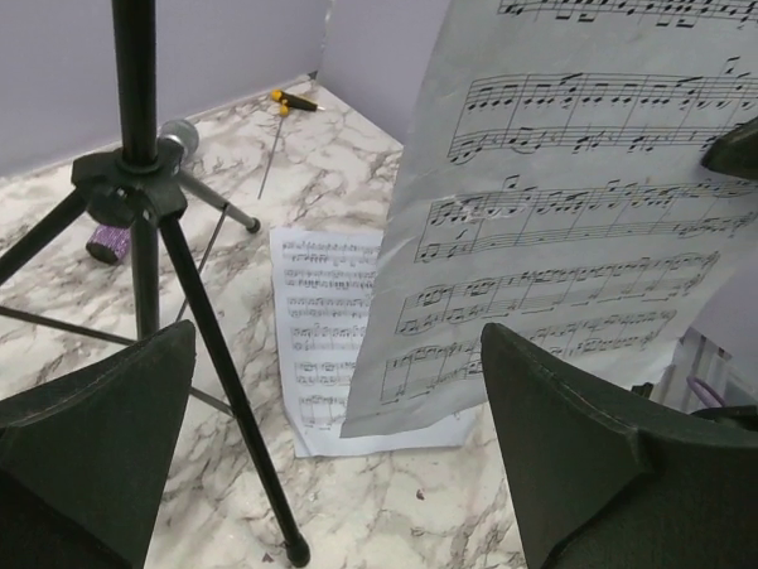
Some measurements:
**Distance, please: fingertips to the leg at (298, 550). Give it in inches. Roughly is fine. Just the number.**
13

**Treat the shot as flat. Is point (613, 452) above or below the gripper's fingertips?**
below

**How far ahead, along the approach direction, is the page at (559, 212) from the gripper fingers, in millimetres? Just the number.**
54

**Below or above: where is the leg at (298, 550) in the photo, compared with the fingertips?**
below

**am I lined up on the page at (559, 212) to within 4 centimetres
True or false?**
false

